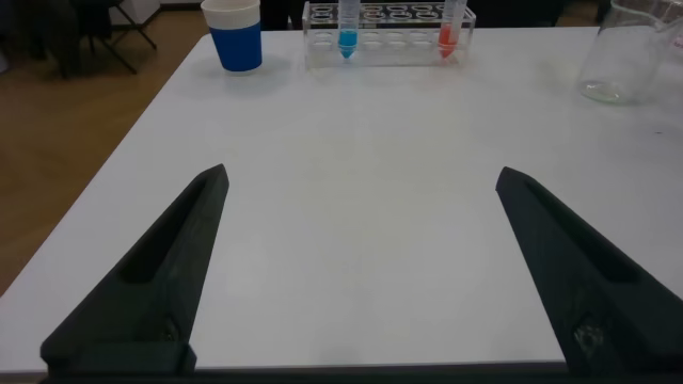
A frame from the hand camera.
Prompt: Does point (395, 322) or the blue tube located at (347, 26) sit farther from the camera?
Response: The blue tube located at (347, 26).

